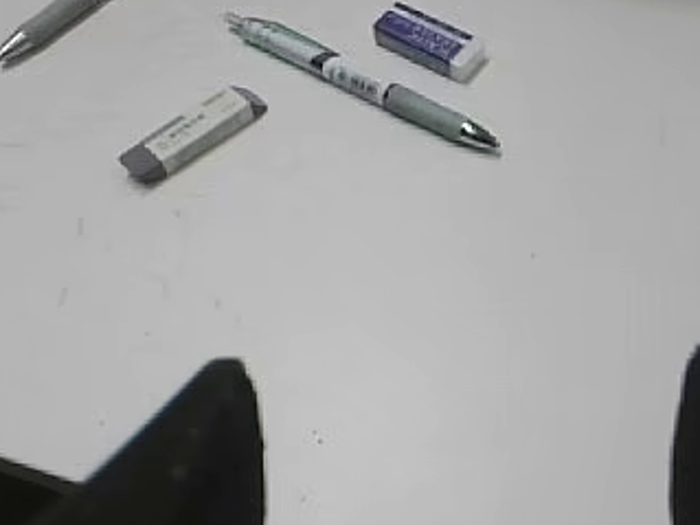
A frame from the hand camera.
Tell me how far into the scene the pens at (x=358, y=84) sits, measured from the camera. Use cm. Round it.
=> Somewhere near 46 cm.
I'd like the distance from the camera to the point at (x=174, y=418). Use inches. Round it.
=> Roughly 4 in.
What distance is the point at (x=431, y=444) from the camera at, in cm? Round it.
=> Maybe 37 cm.
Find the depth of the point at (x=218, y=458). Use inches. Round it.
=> Its depth is about 4 in.
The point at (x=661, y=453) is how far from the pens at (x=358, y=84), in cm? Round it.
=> I'd say 20 cm.
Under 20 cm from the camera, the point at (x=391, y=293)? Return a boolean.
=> false
